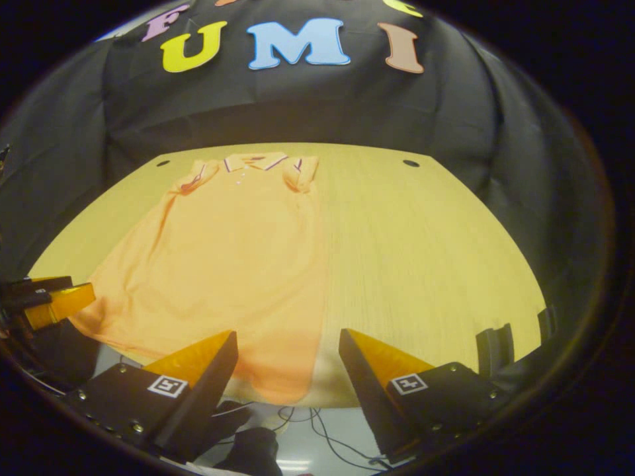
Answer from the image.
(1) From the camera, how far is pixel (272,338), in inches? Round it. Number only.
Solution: 7
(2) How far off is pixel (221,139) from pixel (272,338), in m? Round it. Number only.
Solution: 0.78
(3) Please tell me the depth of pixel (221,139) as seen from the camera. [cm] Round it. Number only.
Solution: 66
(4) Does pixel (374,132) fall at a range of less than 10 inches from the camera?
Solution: No.
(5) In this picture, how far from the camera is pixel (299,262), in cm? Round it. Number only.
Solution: 25
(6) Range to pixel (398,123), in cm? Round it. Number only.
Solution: 61
